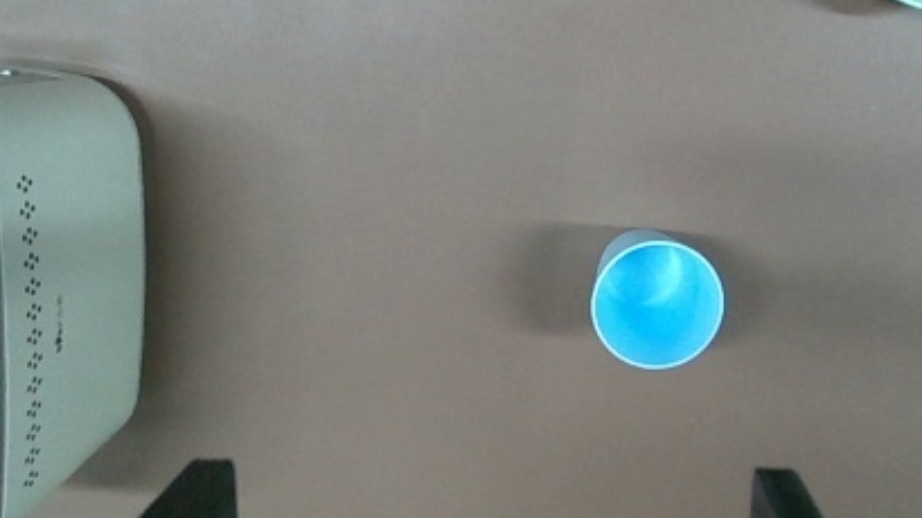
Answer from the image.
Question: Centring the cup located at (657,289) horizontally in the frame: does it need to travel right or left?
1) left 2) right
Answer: 1

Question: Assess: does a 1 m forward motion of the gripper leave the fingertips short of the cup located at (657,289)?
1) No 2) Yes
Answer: 1

